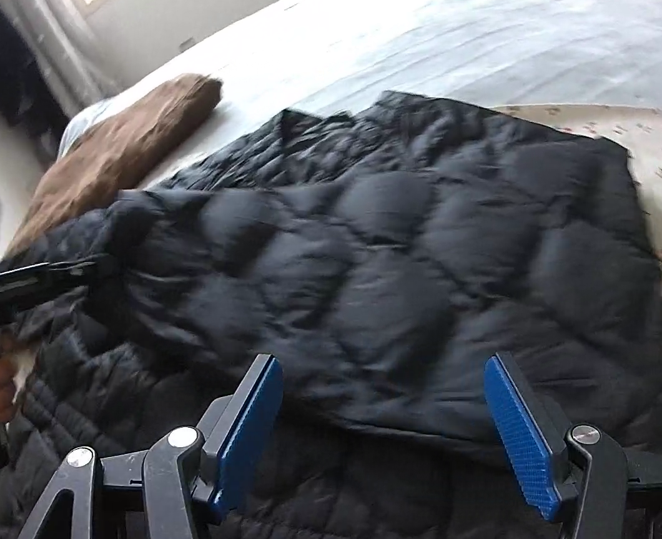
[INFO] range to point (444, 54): 44.4 centimeters.
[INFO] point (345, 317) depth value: 21.5 centimeters.
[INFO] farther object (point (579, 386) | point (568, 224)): Point (568, 224).
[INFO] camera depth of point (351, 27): 63.6 centimeters.
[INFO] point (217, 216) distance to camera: 28.5 centimeters.
